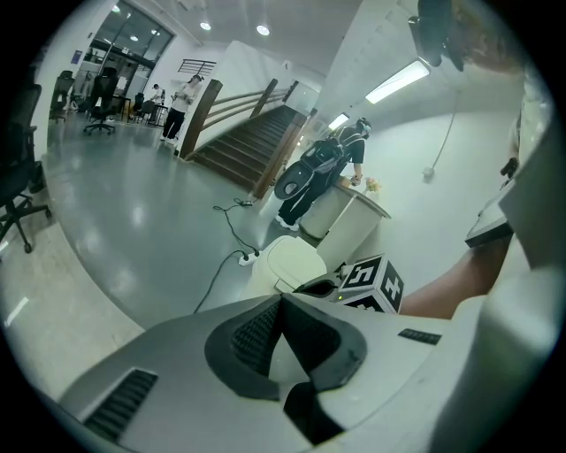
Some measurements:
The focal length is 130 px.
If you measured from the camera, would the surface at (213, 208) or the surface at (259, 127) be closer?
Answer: the surface at (213, 208)
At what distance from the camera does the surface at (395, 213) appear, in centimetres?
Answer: around 108.2 centimetres
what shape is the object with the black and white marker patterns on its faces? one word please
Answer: cube
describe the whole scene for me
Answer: this is a fisheye view of a bright indoor space with a shiny grey floor, white walls and a staircase with wooden railings. a person in dark clothes with a backpack stands by a white curved table, and other people and office chairs are further back on the left. a gripper with dark fingers fills the bottom of the view, with a white rounded object and a black cable on the floor just beyond it.
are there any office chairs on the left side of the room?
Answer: yes, there are
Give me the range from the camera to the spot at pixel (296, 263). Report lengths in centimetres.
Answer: around 39.7 centimetres
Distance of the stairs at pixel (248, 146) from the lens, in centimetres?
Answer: around 240.7 centimetres
